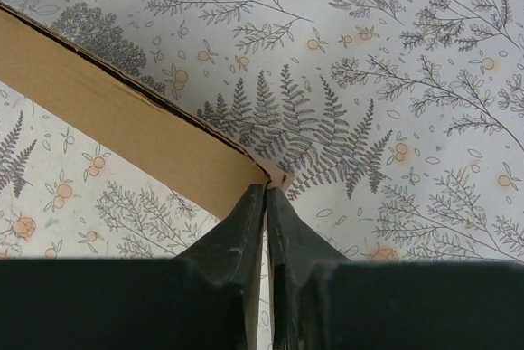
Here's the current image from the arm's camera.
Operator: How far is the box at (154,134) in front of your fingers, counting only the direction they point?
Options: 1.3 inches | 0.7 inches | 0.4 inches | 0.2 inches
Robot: 1.3 inches
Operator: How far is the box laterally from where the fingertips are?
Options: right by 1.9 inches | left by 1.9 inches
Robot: left by 1.9 inches
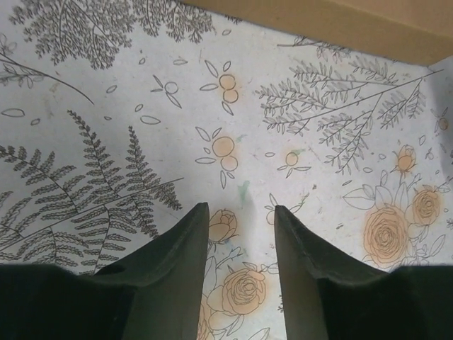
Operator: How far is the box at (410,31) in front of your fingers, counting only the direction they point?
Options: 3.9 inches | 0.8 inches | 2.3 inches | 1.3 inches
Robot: 3.9 inches
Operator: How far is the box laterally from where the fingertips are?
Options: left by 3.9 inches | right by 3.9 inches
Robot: right by 3.9 inches
